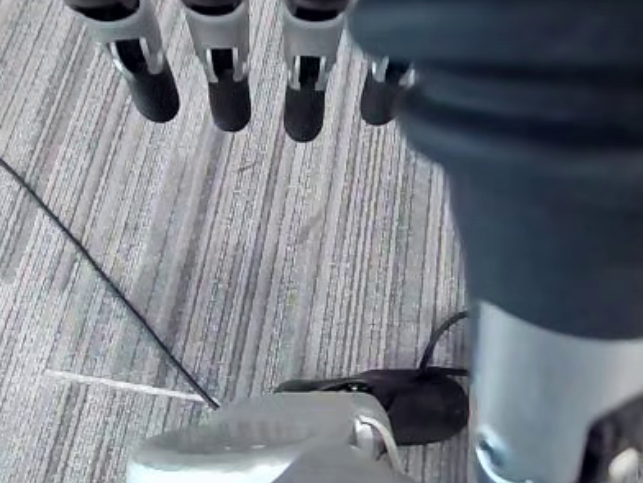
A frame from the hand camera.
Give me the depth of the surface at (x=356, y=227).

Approx. 55.5cm.

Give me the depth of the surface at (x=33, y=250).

Approx. 52.3cm.

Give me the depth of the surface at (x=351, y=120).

Approx. 58.7cm.

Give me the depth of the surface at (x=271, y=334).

Approx. 52.1cm.

